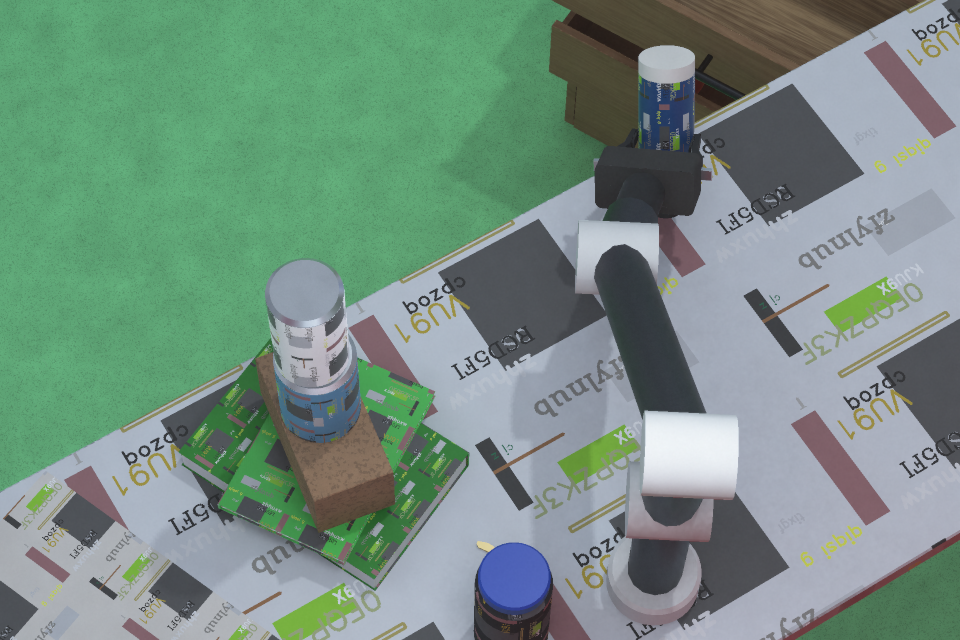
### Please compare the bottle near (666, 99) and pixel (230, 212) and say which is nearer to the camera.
The bottle near (666, 99).

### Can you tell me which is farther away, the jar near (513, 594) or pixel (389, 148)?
pixel (389, 148)

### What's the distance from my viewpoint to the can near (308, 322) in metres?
Roughly 1.97 m from the viewpoint.

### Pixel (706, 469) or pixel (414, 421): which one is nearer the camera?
Pixel (706, 469), by the look of it.

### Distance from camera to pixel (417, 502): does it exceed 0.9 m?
Yes

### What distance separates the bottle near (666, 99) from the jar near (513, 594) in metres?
Roughly 0.53 m in a straight line.

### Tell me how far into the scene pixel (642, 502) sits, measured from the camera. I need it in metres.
Roughly 2.03 m from the viewpoint.

